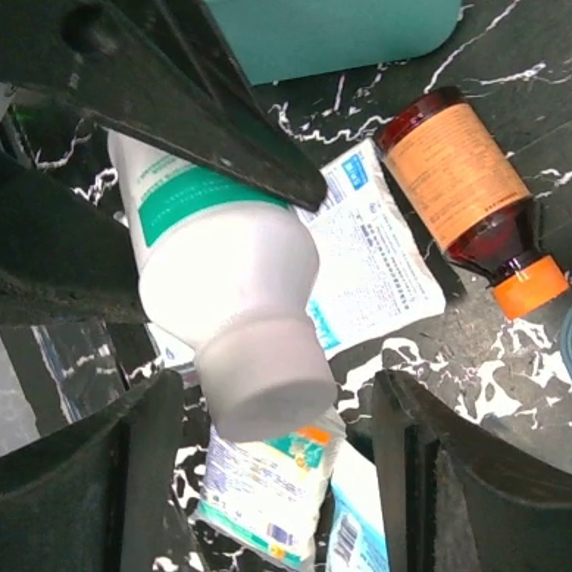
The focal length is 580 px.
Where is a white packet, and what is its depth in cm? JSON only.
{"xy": [263, 491], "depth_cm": 33.7}
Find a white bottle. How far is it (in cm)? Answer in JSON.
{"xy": [227, 256], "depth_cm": 12.9}
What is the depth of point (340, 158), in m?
0.285
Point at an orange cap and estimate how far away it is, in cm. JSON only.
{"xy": [540, 283], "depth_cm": 23.1}
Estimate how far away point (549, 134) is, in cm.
25.2
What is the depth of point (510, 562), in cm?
5.8
